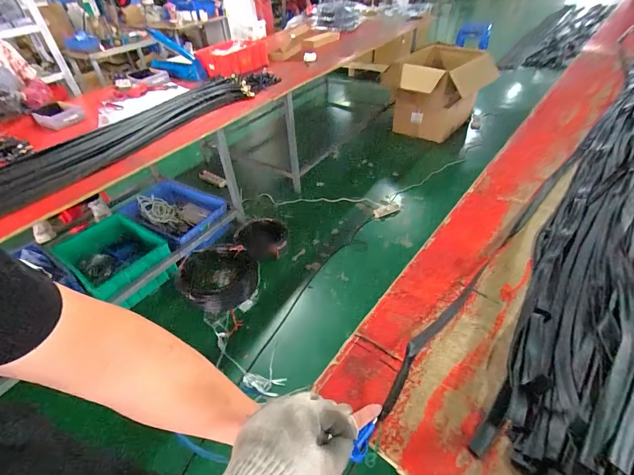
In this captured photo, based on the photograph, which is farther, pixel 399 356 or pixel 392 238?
pixel 392 238

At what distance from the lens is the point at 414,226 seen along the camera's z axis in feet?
6.478

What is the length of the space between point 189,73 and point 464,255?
2.144 meters

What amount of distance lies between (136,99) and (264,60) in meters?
0.801

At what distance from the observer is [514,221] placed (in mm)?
839

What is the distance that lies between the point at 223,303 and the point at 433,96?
80.64 inches

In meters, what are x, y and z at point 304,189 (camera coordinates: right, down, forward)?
(-0.114, -0.382, 2.609)

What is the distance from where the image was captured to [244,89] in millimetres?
1725

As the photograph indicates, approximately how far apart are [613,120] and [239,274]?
5.447ft

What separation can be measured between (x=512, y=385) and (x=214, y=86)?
180.5 centimetres

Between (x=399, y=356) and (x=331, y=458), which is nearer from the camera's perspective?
(x=331, y=458)

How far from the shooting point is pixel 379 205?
2.112m

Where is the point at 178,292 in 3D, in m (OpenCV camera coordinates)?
(-0.723, 0.284, 1.649)

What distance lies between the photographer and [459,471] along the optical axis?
472mm

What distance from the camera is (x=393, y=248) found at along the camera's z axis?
6.154 ft

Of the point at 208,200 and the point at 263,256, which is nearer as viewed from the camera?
the point at 263,256

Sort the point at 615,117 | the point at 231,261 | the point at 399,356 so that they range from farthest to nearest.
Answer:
1. the point at 231,261
2. the point at 615,117
3. the point at 399,356

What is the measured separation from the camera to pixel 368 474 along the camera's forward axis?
1.080 metres

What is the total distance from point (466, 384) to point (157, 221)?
2.013 m

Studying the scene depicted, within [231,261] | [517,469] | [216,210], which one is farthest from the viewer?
[216,210]

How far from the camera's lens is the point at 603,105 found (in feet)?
4.062

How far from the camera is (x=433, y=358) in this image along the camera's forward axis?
593 millimetres

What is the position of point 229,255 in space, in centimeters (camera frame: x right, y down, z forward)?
(-50.0, 10.5, 181.0)
